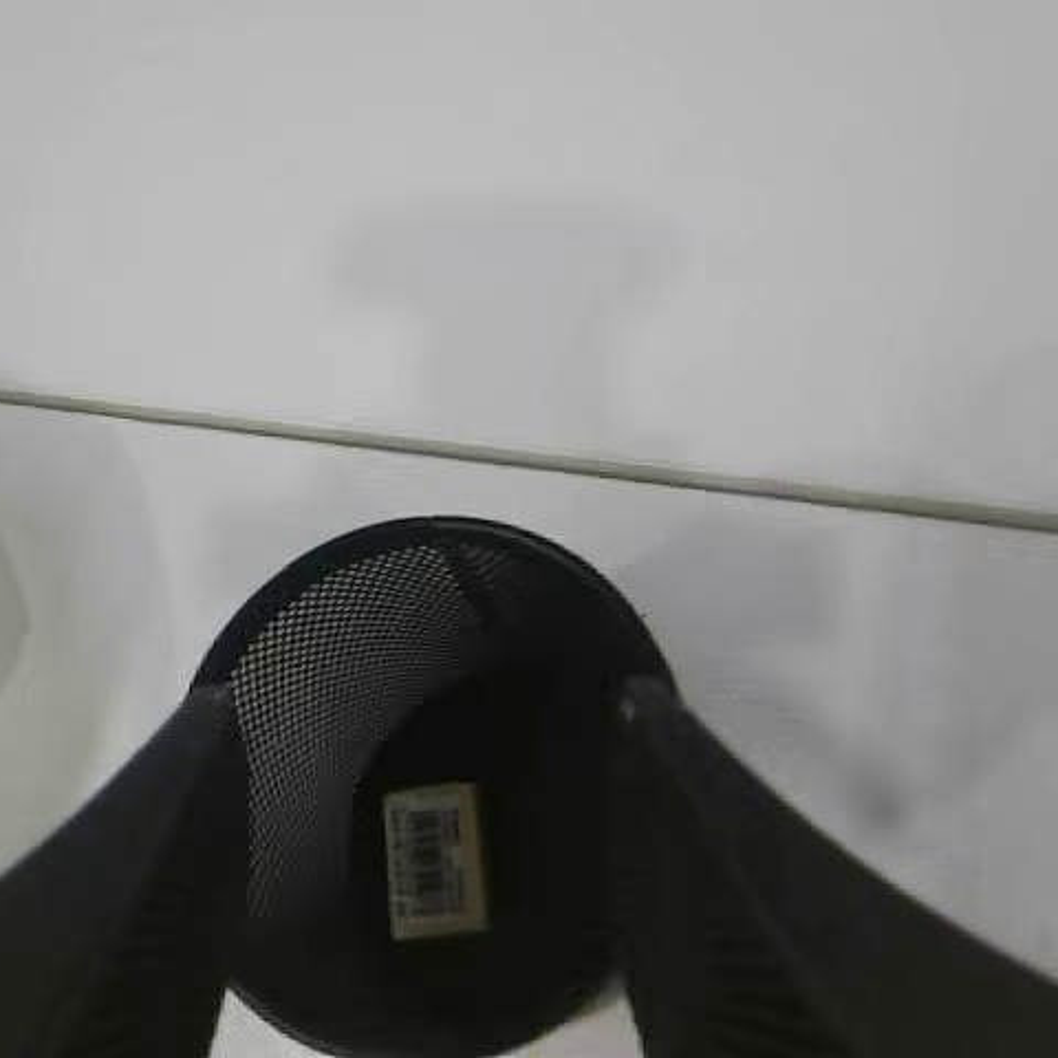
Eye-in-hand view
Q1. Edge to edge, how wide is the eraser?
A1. about 22 millimetres

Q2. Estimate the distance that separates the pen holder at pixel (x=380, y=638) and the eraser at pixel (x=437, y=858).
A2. about 63 millimetres

